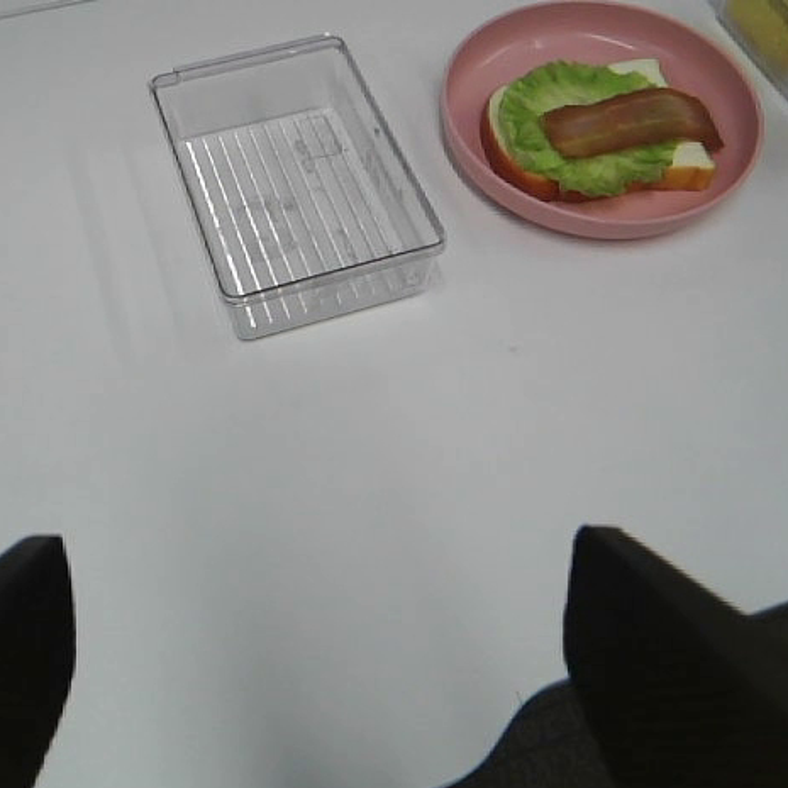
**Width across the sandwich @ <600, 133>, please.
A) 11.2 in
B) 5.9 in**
B

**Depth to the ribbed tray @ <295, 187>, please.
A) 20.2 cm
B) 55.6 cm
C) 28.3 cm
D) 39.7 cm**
B

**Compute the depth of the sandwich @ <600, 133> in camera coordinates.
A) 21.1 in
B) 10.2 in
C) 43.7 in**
A

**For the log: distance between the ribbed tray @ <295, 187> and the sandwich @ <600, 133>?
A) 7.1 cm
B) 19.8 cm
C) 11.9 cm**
B

